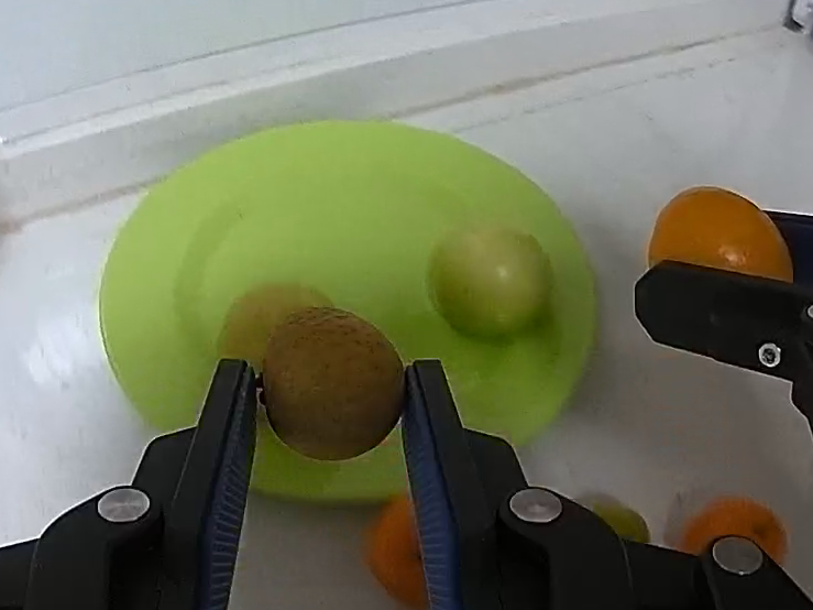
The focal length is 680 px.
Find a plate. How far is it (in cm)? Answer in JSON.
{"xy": [336, 176], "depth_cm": 35.8}
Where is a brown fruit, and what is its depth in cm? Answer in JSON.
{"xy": [332, 382], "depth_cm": 10.9}
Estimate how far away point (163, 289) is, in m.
0.295
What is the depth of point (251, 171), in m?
0.353
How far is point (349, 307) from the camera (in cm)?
30.0
